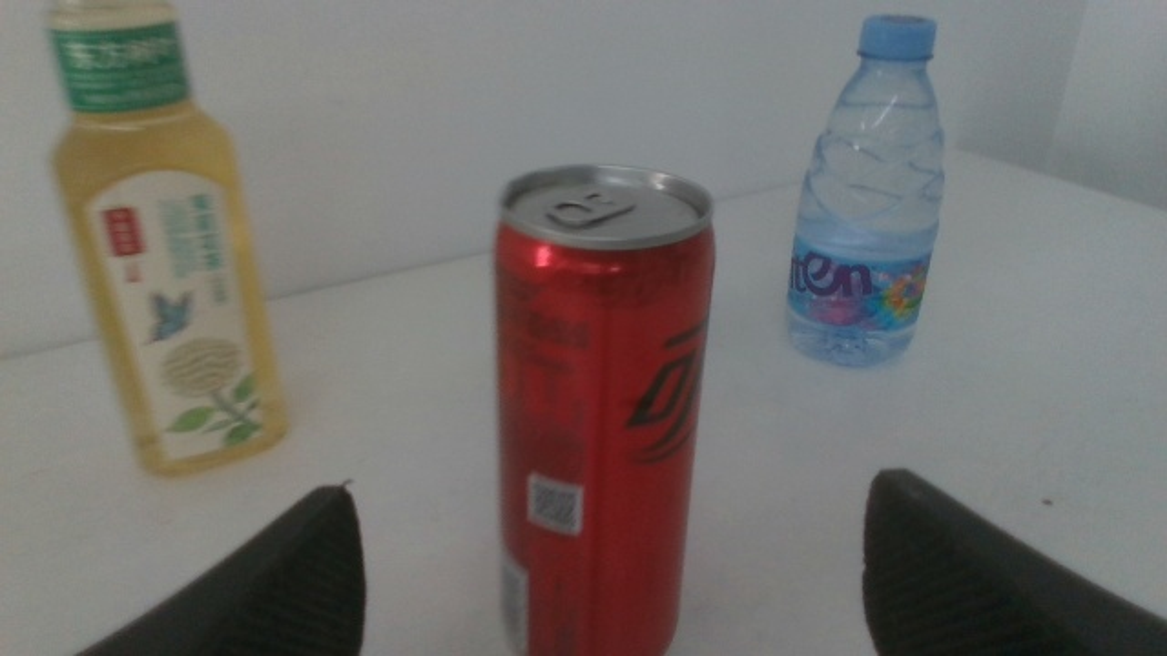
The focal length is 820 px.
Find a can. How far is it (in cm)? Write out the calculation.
Pixel: (597, 410)
Opposite edges: (500, 410), (697, 410)
Apparent size = 697 − 500 = 197 px
Actual size ≈ 5.2 cm
Depth = focal length × actual size / apparent size = 820 × 5.2 / 197 = 21.6 cm
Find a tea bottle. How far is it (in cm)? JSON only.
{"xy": [166, 246], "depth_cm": 29.5}
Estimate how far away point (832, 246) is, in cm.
38.8
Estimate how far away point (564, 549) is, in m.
0.223
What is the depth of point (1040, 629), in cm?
7.7
